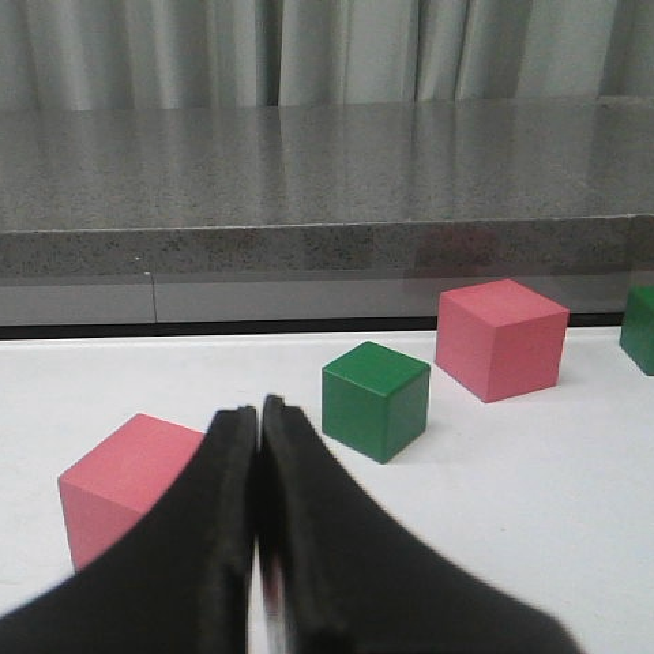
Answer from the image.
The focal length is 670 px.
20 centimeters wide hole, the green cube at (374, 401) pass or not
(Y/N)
Y.

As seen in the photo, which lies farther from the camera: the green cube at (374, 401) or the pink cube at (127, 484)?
The green cube.

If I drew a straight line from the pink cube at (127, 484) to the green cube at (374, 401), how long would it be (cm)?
~15.6 centimeters.

